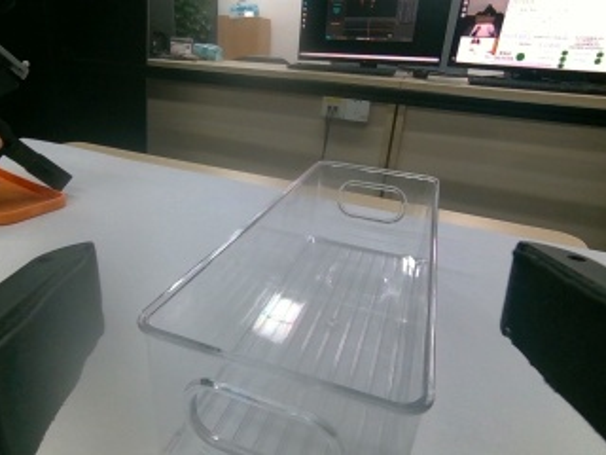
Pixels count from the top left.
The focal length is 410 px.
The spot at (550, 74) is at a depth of 157.5 cm.
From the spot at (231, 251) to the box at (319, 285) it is 12.0 cm.
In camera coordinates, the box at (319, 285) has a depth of 31.1 cm.
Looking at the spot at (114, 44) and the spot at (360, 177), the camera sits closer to the spot at (360, 177).
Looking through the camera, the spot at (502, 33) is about 157.9 cm away.
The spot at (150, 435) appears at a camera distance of 18.0 cm.
